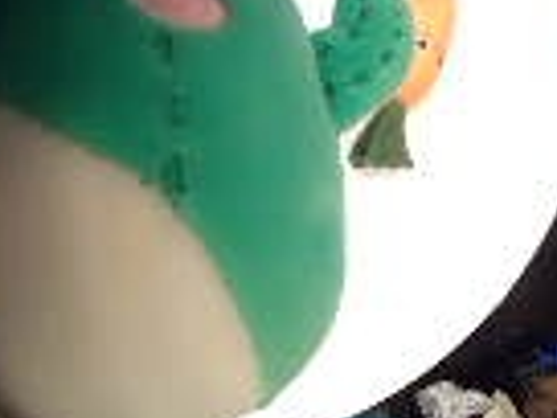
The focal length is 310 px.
Operator: How far off is the spot at (456, 256) from the spot at (546, 223) in inches? A rough figure will do.
Robot: 6 inches
Operator: Is the spot at (456, 256) more than 8.9 inches from where the picture was taken?
Robot: yes
Operator: Identify whichever of the spot at (505, 170) and the spot at (436, 47) lies farther from the camera.
Robot: the spot at (505, 170)
